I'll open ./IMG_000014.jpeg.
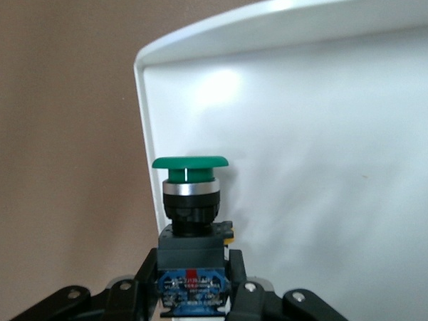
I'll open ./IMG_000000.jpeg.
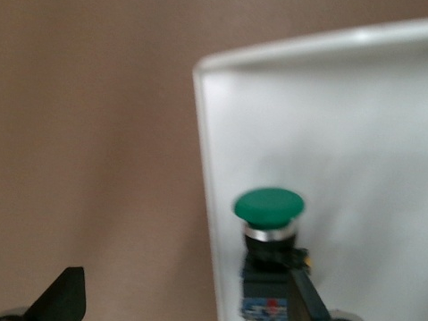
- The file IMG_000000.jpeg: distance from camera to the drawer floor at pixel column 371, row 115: 19 cm
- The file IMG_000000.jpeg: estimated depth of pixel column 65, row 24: 29 cm
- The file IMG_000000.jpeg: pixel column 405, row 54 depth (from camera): 18 cm
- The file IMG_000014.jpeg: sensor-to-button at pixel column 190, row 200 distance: 14 cm
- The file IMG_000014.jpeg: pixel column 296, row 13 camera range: 11 cm
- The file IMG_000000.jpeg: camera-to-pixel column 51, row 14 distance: 29 cm
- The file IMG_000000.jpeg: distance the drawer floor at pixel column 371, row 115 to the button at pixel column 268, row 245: 9 cm
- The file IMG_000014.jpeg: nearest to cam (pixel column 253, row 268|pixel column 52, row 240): Pixel column 253, row 268
